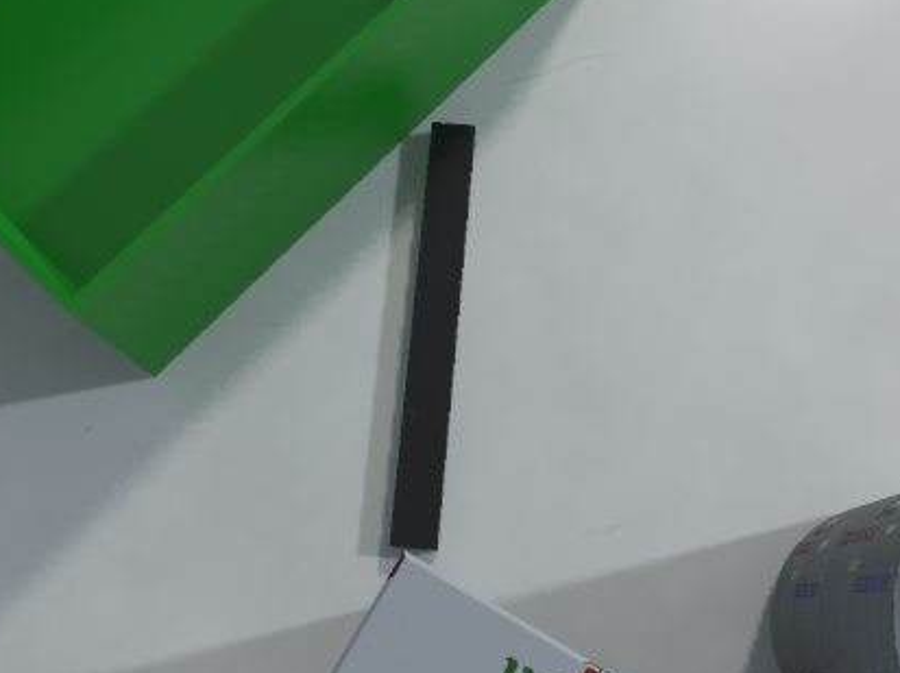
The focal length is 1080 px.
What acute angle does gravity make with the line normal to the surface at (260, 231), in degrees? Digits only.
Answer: 90
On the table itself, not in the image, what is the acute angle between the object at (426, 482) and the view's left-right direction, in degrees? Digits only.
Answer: 85
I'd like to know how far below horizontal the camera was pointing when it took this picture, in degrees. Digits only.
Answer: 75
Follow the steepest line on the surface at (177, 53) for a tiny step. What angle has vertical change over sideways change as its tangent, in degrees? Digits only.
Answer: 0
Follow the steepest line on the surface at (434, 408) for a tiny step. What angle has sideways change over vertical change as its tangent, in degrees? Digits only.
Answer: 90
